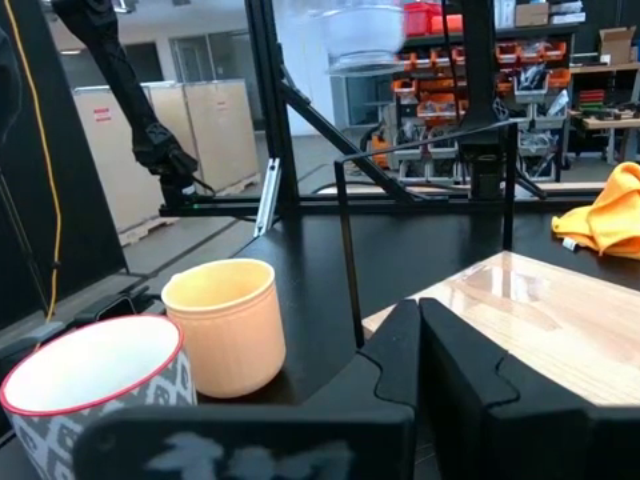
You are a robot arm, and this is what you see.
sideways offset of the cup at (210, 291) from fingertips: left 15.2 centimeters
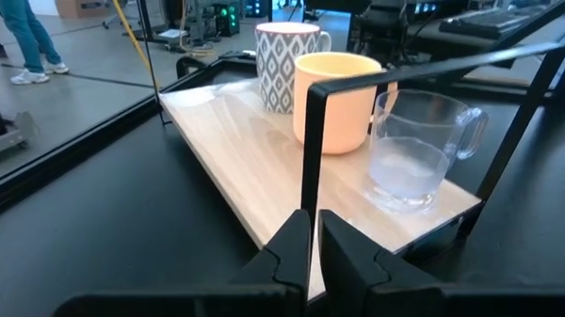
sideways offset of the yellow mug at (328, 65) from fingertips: right 3.6 centimeters
